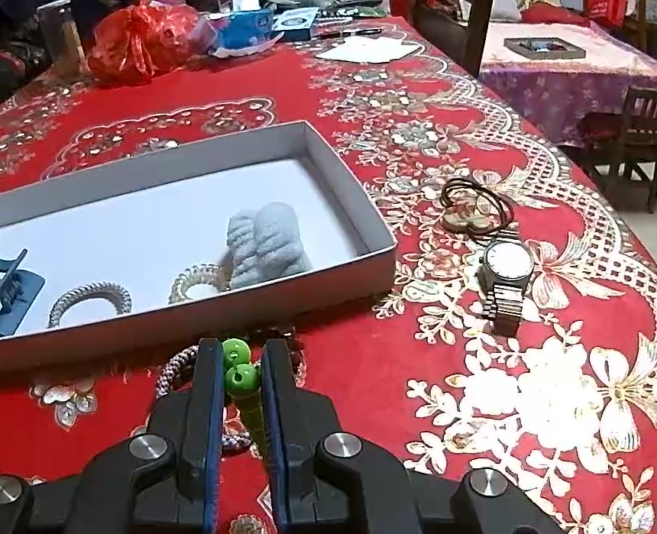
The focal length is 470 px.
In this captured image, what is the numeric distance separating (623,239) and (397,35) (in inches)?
25.40

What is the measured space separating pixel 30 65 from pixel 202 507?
133.1 cm

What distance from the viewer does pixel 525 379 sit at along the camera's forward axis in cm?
23.6

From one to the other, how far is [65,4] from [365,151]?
27.99 inches

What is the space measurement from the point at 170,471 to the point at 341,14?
1066 mm

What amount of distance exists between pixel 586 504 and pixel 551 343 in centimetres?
10.0

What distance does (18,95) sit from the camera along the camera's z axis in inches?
30.01

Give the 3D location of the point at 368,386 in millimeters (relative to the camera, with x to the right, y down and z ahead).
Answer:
(22, 62, 242)

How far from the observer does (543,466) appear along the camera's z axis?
0.644ft

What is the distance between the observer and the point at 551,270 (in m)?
0.299

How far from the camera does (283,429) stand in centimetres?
8.7

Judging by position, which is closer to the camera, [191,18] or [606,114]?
[191,18]

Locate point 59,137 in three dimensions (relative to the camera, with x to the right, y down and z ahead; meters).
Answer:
(-0.370, -0.181, 0.561)

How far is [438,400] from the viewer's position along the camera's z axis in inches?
9.15

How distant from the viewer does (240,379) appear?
0.384 ft

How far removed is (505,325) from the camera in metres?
0.261

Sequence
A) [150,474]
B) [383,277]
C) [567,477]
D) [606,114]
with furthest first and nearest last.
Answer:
[606,114], [383,277], [567,477], [150,474]

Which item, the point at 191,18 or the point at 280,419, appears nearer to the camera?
the point at 280,419

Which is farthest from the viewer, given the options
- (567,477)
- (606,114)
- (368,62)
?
(606,114)

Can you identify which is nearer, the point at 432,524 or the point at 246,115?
the point at 432,524

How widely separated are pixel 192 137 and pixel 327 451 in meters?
0.487

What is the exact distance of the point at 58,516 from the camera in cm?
6.0

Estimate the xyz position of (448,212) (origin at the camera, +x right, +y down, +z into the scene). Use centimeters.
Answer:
(9.1, -3.9, 34.6)
